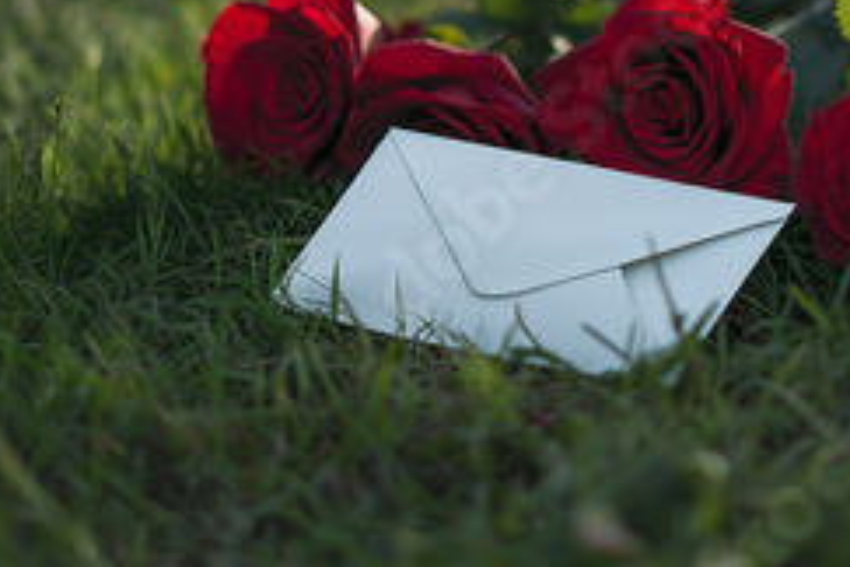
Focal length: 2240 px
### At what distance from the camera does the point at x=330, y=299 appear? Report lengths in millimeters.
665 mm

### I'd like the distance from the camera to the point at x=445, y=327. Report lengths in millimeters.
655 mm

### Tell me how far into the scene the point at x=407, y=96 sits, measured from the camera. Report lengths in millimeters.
703 mm

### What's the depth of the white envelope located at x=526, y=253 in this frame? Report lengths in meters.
0.657 m

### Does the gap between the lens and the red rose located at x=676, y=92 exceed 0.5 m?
Yep

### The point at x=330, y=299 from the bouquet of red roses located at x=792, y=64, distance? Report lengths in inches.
6.9 in

